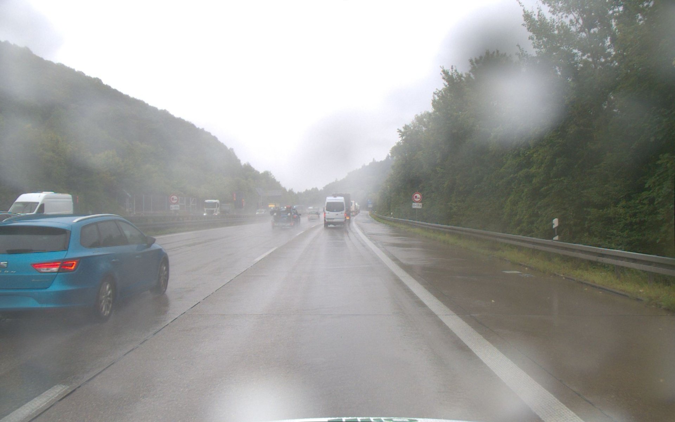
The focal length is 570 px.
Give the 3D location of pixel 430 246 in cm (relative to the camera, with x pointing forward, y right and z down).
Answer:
(4419, 682, 291)

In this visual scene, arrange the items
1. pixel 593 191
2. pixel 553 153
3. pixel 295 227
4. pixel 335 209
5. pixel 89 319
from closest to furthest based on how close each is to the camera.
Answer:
1. pixel 89 319
2. pixel 593 191
3. pixel 553 153
4. pixel 295 227
5. pixel 335 209

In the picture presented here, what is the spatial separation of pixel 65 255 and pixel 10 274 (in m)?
0.83

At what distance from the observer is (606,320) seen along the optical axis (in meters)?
7.91

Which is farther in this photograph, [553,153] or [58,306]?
[553,153]

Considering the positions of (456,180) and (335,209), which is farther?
(335,209)

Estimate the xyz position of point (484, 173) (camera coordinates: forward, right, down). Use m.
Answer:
(36.03, 9.01, -2.06)

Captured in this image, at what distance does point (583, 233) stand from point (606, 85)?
5840 millimetres

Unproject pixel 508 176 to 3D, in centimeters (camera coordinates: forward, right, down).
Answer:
(2945, 859, -156)

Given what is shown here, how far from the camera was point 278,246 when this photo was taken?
23.0 m

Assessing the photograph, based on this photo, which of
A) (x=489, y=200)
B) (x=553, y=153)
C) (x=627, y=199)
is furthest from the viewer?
(x=489, y=200)

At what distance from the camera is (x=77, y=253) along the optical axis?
22.5ft

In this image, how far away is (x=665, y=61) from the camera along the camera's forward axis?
50.1 ft

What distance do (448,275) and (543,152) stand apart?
68.2ft

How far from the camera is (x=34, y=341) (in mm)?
5927

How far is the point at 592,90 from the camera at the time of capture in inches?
756

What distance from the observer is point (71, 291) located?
639 centimetres

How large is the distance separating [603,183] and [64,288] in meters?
19.1

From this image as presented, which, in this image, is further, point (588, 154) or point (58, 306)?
point (588, 154)

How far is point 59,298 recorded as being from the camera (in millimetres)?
6270

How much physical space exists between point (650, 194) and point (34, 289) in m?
16.7

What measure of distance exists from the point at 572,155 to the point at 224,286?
17986mm

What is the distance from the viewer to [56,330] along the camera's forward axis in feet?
19.8
